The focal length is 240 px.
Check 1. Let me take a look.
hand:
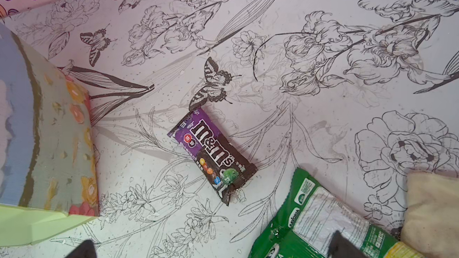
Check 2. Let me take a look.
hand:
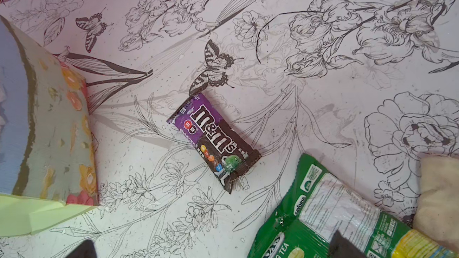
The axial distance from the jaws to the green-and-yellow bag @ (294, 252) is 9 centimeters.
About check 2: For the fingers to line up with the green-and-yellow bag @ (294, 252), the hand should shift 8 centimeters right.
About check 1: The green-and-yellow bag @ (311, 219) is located 19 centimeters from the end effector's fingertips.
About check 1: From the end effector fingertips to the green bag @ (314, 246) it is 18 centimeters.
